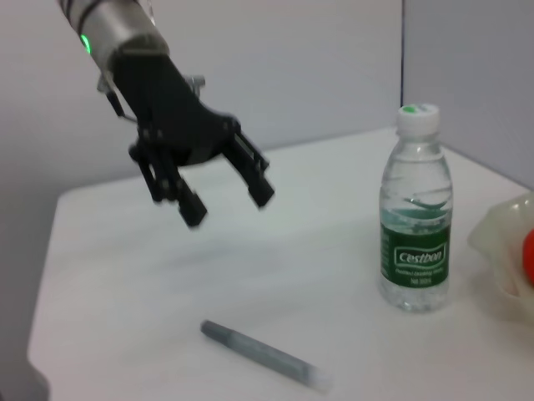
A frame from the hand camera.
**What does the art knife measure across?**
17 mm

